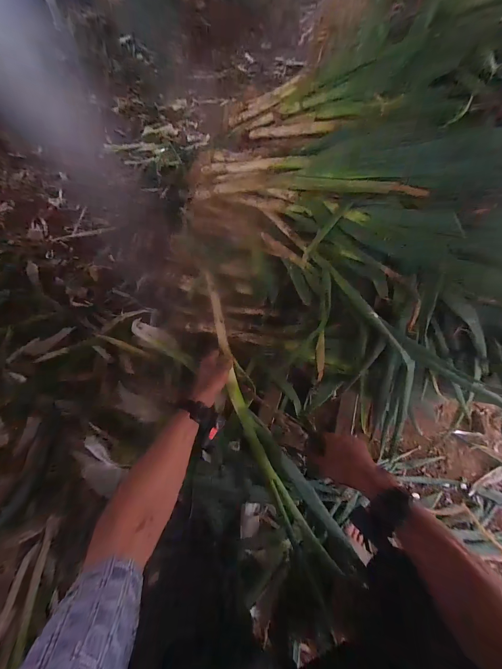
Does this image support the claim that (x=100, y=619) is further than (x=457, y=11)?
No

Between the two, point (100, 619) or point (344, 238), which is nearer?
point (100, 619)

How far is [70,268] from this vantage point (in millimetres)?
1324

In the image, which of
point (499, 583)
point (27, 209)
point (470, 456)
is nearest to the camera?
point (499, 583)

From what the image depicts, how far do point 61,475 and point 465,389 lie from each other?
45.50 inches

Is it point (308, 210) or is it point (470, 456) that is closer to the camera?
point (308, 210)

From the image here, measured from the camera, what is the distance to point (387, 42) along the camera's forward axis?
0.624m

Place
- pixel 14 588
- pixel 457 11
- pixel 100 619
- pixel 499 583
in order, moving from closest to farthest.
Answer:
pixel 100 619 < pixel 499 583 < pixel 457 11 < pixel 14 588

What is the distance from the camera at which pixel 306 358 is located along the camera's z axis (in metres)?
0.667

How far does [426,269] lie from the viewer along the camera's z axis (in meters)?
0.503

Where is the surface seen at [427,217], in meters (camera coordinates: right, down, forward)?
(0.318, -0.211, 0.480)

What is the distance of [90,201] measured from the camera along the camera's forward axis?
1669 mm

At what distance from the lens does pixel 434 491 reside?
0.874 meters

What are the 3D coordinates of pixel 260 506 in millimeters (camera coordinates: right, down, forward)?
(28, 510, 791)

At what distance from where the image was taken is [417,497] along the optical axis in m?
0.846

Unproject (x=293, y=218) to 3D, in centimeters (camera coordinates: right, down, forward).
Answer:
(9.8, -26.9, 61.7)

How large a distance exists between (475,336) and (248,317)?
0.484 meters

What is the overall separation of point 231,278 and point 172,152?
1789mm

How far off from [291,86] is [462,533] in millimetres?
1441

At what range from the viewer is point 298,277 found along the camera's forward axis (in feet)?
2.048

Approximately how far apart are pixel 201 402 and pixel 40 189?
7.651 ft

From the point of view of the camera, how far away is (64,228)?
152.0 centimetres

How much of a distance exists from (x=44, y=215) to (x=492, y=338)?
2150 mm
